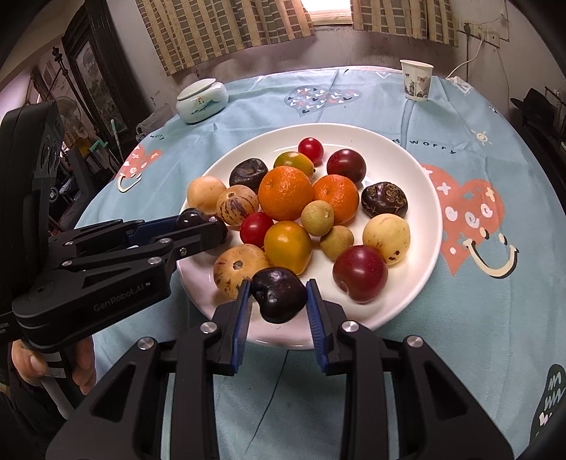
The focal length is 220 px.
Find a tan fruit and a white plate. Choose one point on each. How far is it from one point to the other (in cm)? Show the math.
Tan fruit: pixel (339, 238), depth: about 16.1 cm
White plate: pixel (390, 163), depth: about 20.7 cm
Gap in the image plane: about 10.9 cm
Depth gap = 20.7 - 16.1 = 4.6 cm
Straight-line distance = sqrt(gap in the image plane^2 + depth gap^2) = sqrt(10.9^2 + 4.6^2) = 11.8 cm
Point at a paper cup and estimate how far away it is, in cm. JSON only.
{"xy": [417, 74], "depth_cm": 27.1}
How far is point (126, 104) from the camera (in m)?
1.079
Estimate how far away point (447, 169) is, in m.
0.206
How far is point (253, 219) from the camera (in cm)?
18.7
